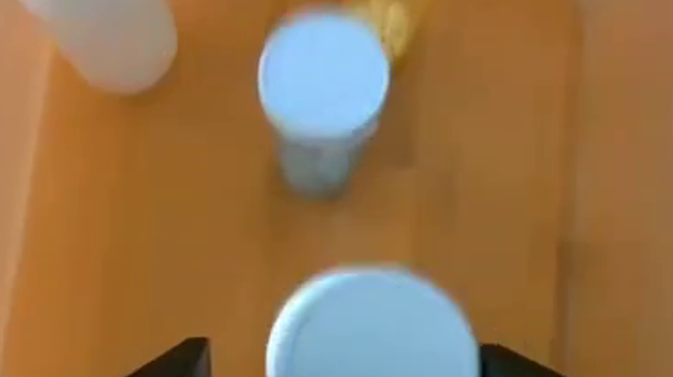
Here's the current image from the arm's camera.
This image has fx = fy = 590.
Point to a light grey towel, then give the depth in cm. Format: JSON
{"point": null, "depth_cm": null}
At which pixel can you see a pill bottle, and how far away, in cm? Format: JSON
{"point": [370, 368], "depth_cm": 10.2}
